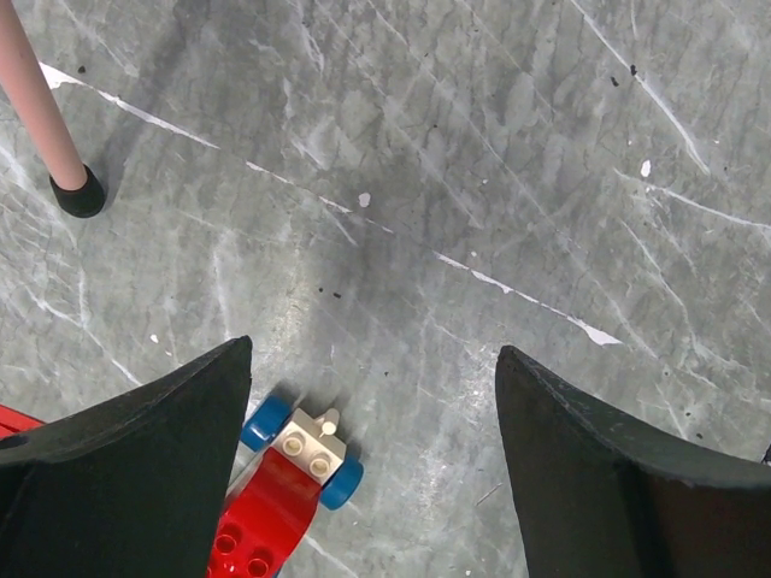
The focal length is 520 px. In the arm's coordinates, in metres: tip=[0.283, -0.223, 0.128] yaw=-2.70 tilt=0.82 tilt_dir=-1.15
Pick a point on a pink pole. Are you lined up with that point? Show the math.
Pink pole: at (31, 96)
Spot straight below the gripper: (378, 310)
Offset right in the image ~ -0.118 m
Offset up in the image ~ 0.081 m
Image right, in the arm's axes = (cos(yaw), sin(yaw)) = (cos(-2.70), sin(-2.70)) = (-0.904, -0.427)
Image up, in the arm's axes = (-sin(yaw), cos(yaw)) = (0.427, -0.904)
Move = offset right * image right + offset up * image up = -0.118 * (-0.904, -0.427) + 0.081 * (0.427, -0.904) = (0.141, -0.023) m
New position = tip + move = (0.283, -0.223) + (0.141, -0.023) = (0.424, -0.246) m
Length of the move = sqrt(0.141**2 + (-0.023)**2) = 0.143 m
Lined up (within 0.02 m)? 0.143 >= 0.02, so no
